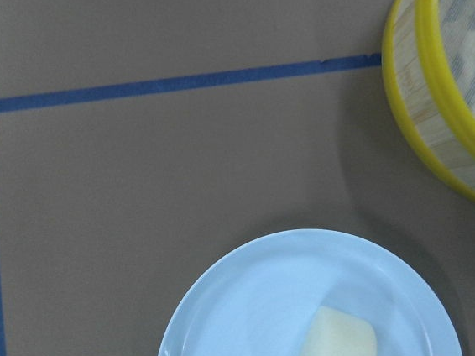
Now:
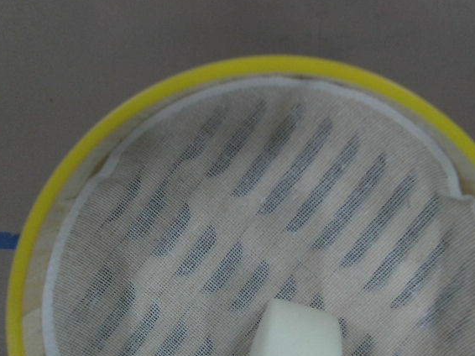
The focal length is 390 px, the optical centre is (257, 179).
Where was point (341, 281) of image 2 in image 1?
out of view
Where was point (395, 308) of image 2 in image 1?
out of view
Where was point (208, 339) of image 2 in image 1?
out of view
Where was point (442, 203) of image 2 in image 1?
out of view
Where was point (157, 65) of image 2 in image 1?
out of view
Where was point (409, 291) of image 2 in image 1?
out of view
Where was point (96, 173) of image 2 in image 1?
out of view
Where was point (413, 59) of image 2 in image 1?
out of view
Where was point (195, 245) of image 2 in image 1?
out of view
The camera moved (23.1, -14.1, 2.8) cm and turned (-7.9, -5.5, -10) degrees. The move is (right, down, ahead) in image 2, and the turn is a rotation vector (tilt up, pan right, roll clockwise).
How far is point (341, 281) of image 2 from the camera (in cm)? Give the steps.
Match in image 1: out of view, so can't triangulate
Depth ≈ 19.0 cm
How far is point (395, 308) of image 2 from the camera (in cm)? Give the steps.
Match in image 1: out of view, so can't triangulate
Depth ≈ 18.9 cm
